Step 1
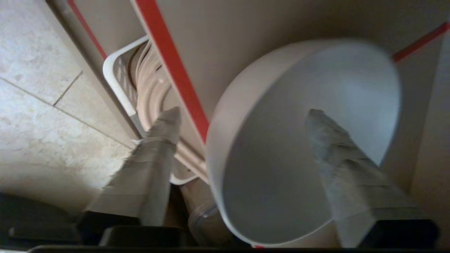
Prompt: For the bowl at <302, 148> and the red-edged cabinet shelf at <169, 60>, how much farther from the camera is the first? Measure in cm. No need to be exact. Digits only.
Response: 3

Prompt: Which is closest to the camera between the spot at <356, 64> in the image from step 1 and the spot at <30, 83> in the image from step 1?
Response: spot at <356, 64> in the image from step 1

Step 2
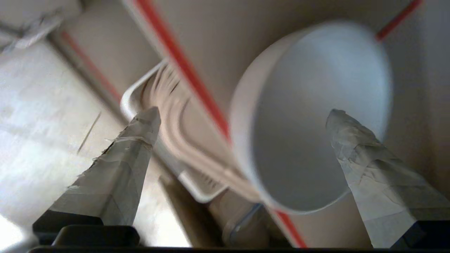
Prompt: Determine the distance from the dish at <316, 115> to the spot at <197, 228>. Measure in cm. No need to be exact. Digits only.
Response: 37

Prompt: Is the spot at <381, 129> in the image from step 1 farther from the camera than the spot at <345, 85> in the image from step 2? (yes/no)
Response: no

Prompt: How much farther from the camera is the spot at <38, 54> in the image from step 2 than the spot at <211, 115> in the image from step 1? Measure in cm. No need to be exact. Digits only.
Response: 35

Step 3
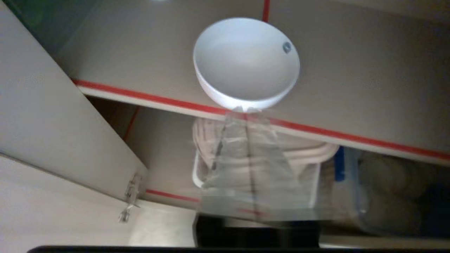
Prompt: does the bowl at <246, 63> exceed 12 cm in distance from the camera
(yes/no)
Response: yes

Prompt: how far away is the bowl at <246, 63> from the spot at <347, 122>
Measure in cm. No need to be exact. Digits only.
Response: 15

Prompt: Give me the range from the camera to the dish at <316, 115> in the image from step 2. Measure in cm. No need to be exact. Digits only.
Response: 18

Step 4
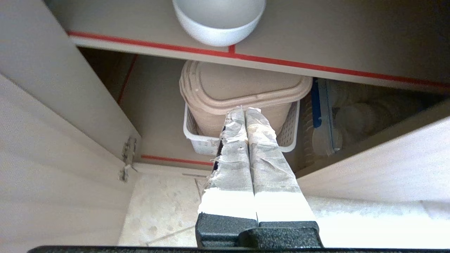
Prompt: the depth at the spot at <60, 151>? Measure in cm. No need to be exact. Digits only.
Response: 33

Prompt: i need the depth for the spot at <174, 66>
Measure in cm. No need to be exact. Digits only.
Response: 82

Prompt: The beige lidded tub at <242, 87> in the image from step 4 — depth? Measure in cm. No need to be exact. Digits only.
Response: 42

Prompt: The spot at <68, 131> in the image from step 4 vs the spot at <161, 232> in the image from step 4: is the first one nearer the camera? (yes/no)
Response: yes

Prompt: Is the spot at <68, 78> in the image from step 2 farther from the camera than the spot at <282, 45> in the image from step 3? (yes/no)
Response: yes

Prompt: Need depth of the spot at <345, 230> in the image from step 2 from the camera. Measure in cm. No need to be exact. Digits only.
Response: 29

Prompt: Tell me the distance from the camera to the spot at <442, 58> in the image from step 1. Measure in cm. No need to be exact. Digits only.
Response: 24

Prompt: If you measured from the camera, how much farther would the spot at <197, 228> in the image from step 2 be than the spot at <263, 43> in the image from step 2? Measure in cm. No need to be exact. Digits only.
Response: 29

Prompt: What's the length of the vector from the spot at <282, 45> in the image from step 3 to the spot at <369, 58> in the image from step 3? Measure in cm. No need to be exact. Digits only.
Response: 18

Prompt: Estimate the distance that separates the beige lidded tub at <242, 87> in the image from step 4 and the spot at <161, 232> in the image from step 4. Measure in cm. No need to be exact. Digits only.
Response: 52

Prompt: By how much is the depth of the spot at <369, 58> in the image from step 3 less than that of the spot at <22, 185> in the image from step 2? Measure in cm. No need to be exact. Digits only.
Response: 20

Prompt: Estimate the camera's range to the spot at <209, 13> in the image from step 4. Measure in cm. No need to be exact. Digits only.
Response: 33

